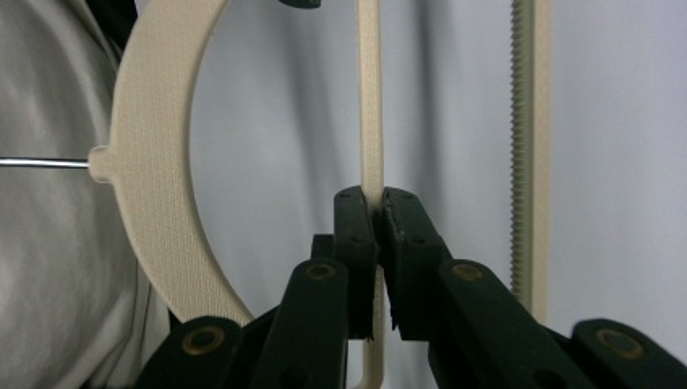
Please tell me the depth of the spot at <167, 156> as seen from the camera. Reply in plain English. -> Around 8.1 centimetres.
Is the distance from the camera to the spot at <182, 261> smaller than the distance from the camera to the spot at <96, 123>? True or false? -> True
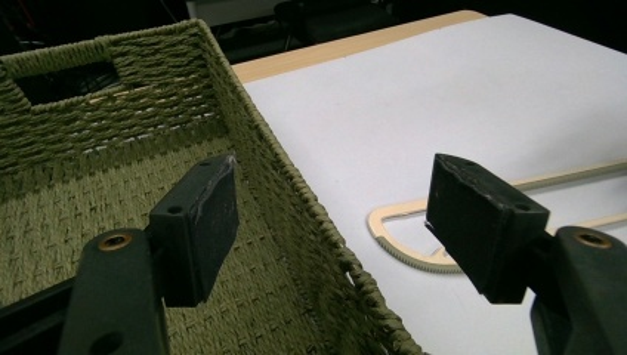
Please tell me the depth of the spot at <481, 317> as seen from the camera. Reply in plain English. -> Around 23.3 centimetres.
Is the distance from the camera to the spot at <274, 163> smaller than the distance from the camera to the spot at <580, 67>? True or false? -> True
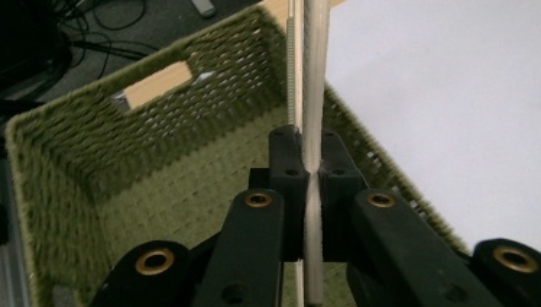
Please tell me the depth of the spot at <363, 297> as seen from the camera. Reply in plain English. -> Around 7.5 centimetres.
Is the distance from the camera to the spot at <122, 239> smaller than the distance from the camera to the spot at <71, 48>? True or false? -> True
